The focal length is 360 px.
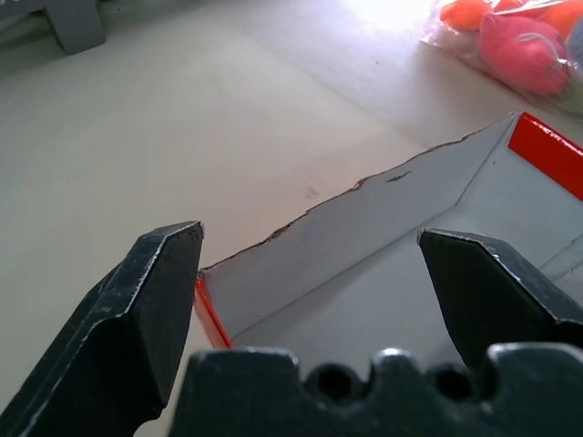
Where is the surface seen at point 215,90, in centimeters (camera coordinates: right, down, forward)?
(-6.1, -10.8, 30.2)

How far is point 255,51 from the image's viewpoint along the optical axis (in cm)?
34.4

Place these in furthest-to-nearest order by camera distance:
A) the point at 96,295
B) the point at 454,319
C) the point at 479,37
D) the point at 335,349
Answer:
the point at 479,37 → the point at 335,349 → the point at 454,319 → the point at 96,295

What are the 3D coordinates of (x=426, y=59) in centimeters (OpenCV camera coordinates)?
(13.6, -15.5, 34.9)

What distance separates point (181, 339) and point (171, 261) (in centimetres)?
1.9

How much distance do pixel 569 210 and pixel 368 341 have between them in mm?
121

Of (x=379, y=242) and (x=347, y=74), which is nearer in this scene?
(x=379, y=242)

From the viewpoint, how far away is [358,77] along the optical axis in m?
0.326

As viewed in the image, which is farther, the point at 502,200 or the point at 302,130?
the point at 302,130

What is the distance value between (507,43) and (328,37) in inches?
6.43

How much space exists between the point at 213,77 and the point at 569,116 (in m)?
0.306

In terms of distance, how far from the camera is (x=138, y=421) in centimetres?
6.5

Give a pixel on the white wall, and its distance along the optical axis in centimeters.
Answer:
(363, 219), 17.3 centimeters

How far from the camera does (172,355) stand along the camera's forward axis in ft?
0.241

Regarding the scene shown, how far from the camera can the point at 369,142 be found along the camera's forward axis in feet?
0.903

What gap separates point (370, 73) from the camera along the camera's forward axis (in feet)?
1.086

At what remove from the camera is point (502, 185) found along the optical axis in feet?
0.670

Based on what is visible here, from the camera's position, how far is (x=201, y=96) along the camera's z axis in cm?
29.6
